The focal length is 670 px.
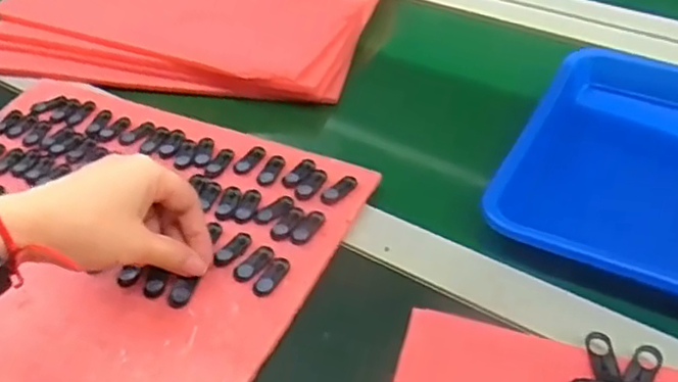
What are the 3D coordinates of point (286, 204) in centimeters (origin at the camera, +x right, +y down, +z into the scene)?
(-3.8, 1.0, 48.4)

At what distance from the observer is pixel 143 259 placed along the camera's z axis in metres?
0.40

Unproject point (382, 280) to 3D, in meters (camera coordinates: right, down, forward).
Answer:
(0.028, 0.058, 0.439)

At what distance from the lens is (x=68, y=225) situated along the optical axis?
0.36 m

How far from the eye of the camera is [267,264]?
0.44 m

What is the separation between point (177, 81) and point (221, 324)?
0.908 ft

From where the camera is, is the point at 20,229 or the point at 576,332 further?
the point at 576,332

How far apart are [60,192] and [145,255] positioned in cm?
6.0

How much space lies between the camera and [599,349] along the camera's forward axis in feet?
1.25

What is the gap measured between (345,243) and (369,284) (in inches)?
1.48

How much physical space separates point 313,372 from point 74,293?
16.9 cm

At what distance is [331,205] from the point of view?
48.1 centimetres

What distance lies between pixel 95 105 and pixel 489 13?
425 millimetres

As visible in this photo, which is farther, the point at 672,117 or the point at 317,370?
the point at 672,117

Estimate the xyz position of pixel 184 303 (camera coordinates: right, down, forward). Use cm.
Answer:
(-9.8, 7.2, 42.6)

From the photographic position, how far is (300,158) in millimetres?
516

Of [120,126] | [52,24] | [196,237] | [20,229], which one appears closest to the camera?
[20,229]

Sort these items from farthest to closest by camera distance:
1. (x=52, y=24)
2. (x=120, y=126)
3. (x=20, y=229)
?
(x=52, y=24), (x=120, y=126), (x=20, y=229)

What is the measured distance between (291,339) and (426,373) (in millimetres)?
87

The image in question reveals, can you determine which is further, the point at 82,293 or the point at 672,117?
the point at 672,117

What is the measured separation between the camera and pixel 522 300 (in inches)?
16.29

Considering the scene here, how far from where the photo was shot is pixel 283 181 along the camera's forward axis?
501 mm

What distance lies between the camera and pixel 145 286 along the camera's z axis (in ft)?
1.43
